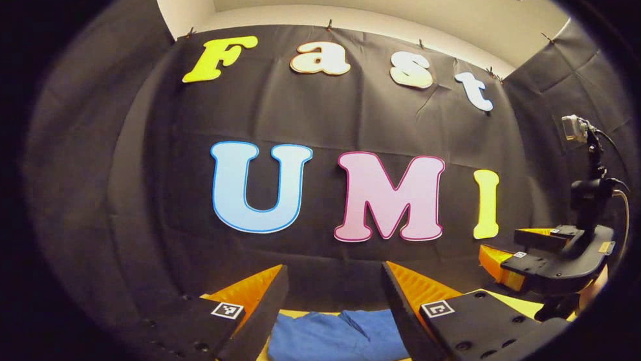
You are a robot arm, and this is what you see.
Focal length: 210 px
[request] Compare the depth of the spot at <362, 24> and the spot at <401, 105>. Which is farther?
[reply] spot at <362, 24>
[request] How far would I have to move to get from the spot at <358, 195> to the spot at <355, 61> in a straight line? (Unit: centimeters) Digits only.
[reply] 59.0
[request] How far does the camera sit from the spot at <355, 61>? (Unit: centimeters) Digits only.
[reply] 68.0
[request] I'm checking: the spot at <435, 240> further than 27 cm from the camera? Write 1 for yes and 0 for no.
[reply] 1
[request] how about the spot at <337, 148>, is it farther than 100 cm from the camera
Write 1 for yes and 0 for no.
[reply] 0
[request] How far is the spot at <225, 39> to the spot at <362, 24>? (Unit: centimeters) Digits only.
[reply] 77.1
